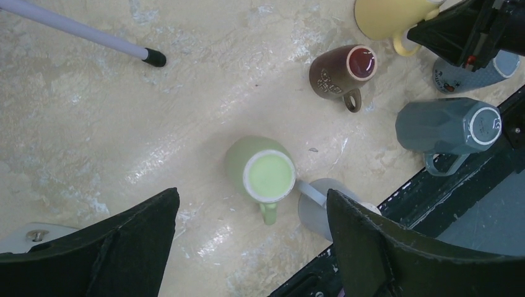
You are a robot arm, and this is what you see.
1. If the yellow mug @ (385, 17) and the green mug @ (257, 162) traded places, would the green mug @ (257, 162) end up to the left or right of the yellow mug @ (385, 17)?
right
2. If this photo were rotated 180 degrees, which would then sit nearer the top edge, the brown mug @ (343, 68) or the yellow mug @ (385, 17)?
the brown mug
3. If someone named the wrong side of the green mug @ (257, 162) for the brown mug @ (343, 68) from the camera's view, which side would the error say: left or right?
left
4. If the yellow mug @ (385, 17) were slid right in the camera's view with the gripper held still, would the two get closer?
no
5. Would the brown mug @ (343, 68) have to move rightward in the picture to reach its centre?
no
